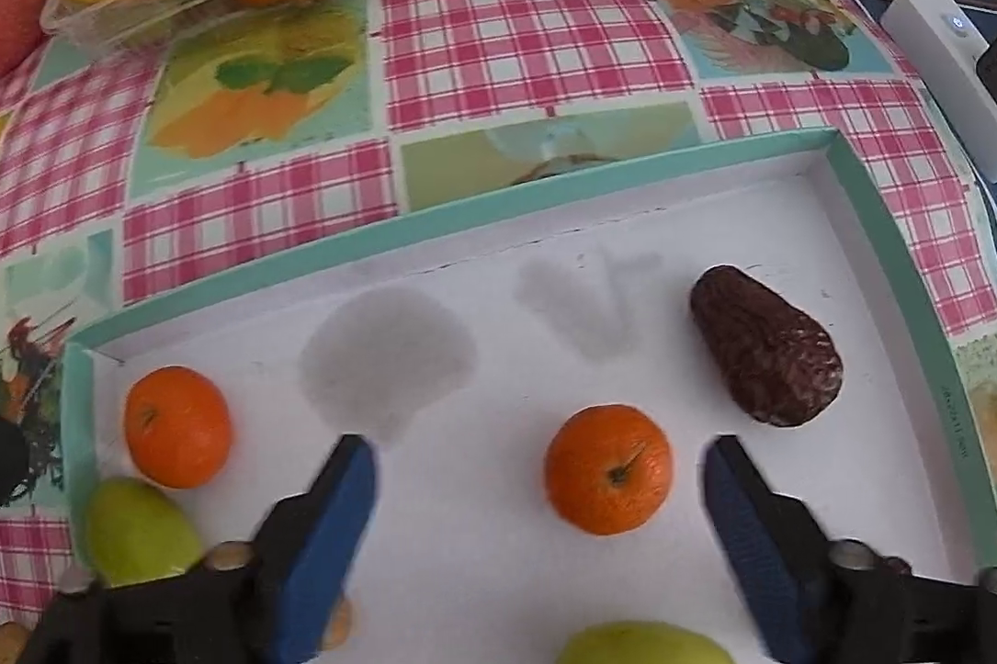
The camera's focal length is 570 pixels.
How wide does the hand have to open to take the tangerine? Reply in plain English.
Somewhere near 3.6 cm.
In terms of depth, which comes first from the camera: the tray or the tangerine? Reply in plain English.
It's the tangerine.
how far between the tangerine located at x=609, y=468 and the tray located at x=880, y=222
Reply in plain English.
I'd say 12.6 cm.
